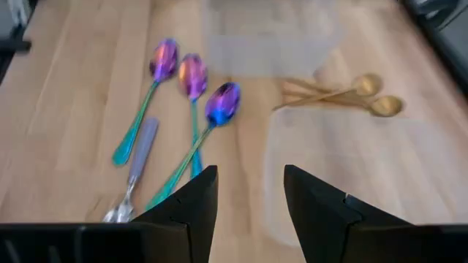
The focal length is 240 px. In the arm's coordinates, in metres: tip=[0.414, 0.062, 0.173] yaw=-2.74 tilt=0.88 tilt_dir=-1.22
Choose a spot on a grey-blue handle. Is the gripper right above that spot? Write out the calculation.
Grey-blue handle: at (140, 161)
Going straight down, the gripper lands at: (230, 229)
Error right in the picture ≈ -0.115 m
Error up in the picture ≈ 0.077 m
Picture right, in the arm's axes = (cos(yaw), sin(yaw)) = (cos(-2.74), sin(-2.74)) = (-0.920, -0.391)
Picture up, in the arm's axes = (-sin(yaw), cos(yaw)) = (0.391, -0.920)
Move = error right * picture right + error up * picture up = -0.115 * (-0.920, -0.391) + 0.077 * (0.391, -0.920) = (0.136, -0.026) m
New position = tip + move = (0.414, 0.062) + (0.136, -0.026) = (0.550, 0.036) m
Length of the move = sqrt(0.136^2 + (-0.026)^2) = 0.138 m
Lined up (within 0.02 m)? 0.138 >= 0.02, so no
